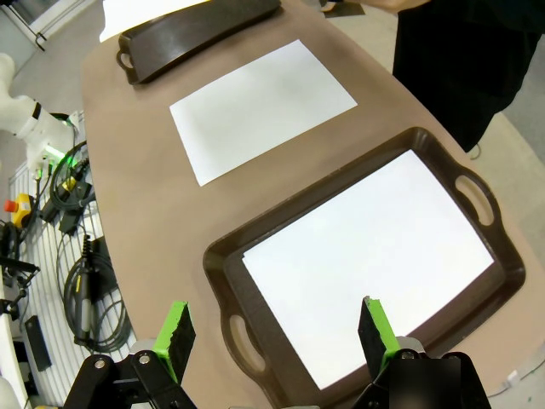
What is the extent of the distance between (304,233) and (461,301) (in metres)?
0.242

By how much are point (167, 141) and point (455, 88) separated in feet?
1.934

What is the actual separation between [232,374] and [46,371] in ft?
2.093

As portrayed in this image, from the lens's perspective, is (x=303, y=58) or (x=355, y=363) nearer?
(x=355, y=363)

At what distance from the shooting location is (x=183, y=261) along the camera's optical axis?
45.7 cm

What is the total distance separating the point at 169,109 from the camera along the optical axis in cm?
57.0

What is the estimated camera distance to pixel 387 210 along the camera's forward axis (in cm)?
41.2

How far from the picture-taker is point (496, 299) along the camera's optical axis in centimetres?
33.2

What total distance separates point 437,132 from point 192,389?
1.802ft

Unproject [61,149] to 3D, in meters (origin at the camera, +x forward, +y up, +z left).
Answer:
(0.742, 0.188, 0.626)

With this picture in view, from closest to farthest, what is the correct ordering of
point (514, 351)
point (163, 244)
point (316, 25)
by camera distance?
point (514, 351) → point (163, 244) → point (316, 25)

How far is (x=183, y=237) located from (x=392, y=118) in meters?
0.390

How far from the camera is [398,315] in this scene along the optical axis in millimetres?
363

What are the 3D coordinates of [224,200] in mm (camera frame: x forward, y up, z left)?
(476, 20, 78)

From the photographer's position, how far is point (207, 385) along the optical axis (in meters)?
0.387

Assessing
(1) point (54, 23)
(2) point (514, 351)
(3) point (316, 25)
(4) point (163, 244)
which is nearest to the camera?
(2) point (514, 351)

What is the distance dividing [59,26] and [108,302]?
4.513 metres

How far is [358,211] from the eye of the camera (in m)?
0.421

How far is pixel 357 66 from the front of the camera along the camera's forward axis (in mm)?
516

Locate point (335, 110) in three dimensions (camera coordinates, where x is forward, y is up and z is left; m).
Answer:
(0.491, 0.173, -0.102)

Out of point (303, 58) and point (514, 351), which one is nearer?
point (514, 351)

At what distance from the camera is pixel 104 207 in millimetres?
525

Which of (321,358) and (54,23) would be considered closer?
(321,358)
